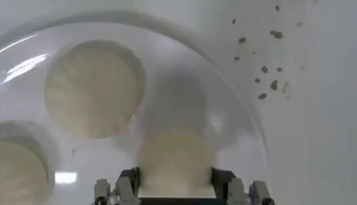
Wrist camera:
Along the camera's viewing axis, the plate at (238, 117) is 10.0 inches out.
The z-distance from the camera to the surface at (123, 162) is 9.4 inches.
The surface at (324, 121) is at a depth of 11.6 inches.
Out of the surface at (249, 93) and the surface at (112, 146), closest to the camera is the surface at (112, 146).
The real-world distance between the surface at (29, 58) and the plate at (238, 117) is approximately 7.9 inches.
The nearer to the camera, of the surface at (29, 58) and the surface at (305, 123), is the surface at (29, 58).
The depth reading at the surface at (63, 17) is 9.5 inches.
